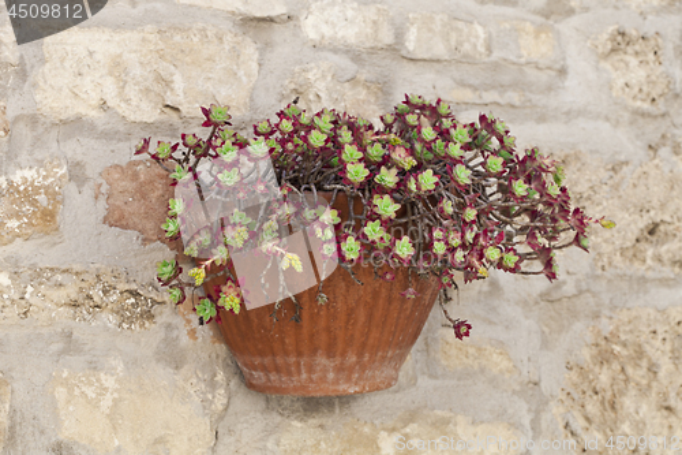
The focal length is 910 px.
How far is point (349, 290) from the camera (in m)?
0.98
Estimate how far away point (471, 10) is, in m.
1.26
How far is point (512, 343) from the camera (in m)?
1.23
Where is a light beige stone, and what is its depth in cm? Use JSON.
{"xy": [394, 436], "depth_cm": 115.1}
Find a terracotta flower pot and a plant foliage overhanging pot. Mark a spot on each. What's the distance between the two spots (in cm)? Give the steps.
Terracotta flower pot: at (330, 335), depth ≈ 99.2 cm
Plant foliage overhanging pot: at (353, 231), depth ≈ 96.2 cm
Gap across the image ≈ 11.6 cm
Depth gap = 99.2 - 96.2 = 3.0 cm
Total distance = √(gap across the image² + depth gap²) = √(11.6² + 3.0²) = 12.0 cm
